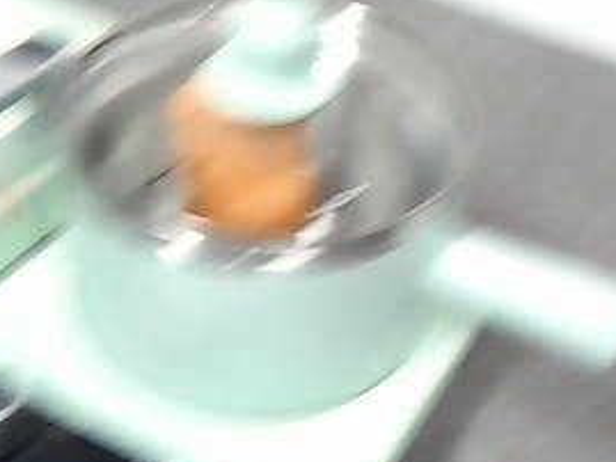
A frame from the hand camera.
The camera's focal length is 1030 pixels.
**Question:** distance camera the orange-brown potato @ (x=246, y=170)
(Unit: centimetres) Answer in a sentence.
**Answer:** Measured from the camera, the orange-brown potato @ (x=246, y=170) is 39.0 centimetres away.

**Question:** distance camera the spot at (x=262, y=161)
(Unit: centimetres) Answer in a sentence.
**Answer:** Measured from the camera, the spot at (x=262, y=161) is 38.9 centimetres away.

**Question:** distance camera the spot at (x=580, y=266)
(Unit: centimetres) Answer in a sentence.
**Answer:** Measured from the camera, the spot at (x=580, y=266) is 57.4 centimetres away.

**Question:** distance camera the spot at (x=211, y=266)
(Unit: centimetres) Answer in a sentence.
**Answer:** Measured from the camera, the spot at (x=211, y=266) is 35.1 centimetres away.

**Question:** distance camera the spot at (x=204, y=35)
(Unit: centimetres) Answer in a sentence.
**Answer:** Measured from the camera, the spot at (x=204, y=35) is 44.7 centimetres away.

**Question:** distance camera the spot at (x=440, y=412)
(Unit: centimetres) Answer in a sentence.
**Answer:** Measured from the camera, the spot at (x=440, y=412) is 48.4 centimetres away.

